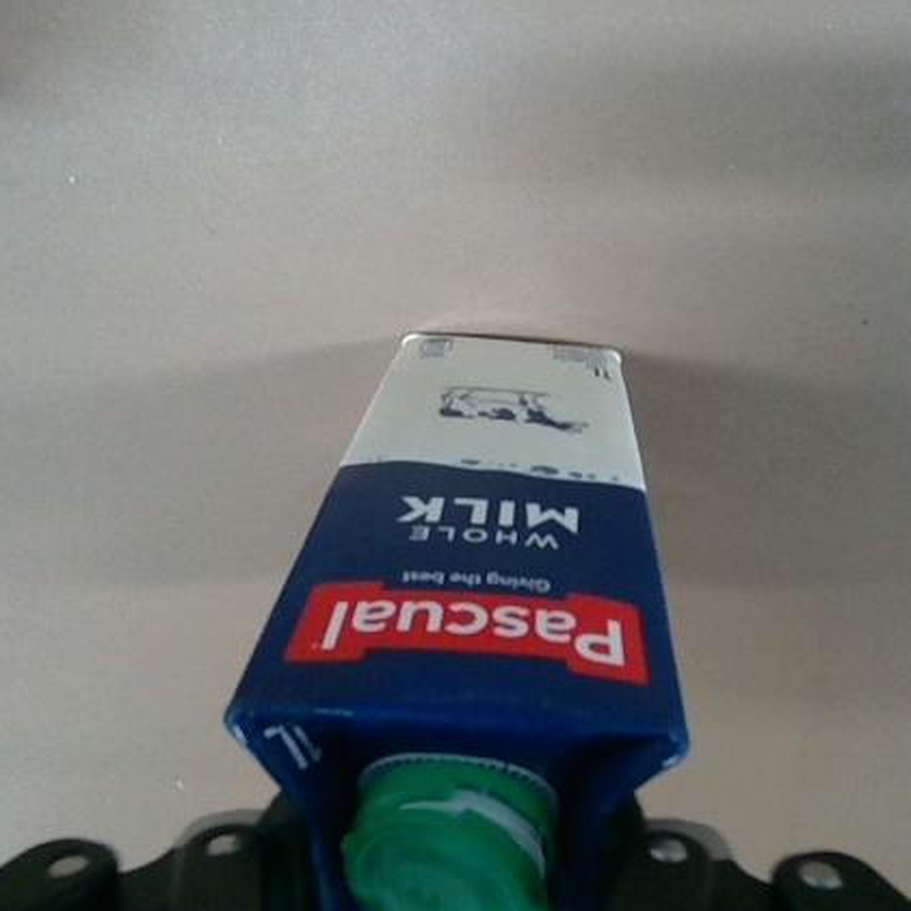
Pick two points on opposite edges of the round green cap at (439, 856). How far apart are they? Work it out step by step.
Real size ≈ 2.9 cm
Endpoints: (352, 829), (546, 890)
Size in the image = √((546 - 352)² + (890 - 829)²) = 203 px
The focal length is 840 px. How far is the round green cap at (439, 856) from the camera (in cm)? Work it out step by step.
Distance from the camera = focal length × real size / size in the image = 840 × 2.9 / 203 = 12.0 cm
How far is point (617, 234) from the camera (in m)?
0.271
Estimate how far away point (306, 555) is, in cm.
14.8
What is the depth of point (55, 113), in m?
0.262
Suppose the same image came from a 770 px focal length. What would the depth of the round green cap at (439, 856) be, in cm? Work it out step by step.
Distance from the camera = focal length × real size / size in the image = 770 × 2.9 / 203 = 11.0 cm
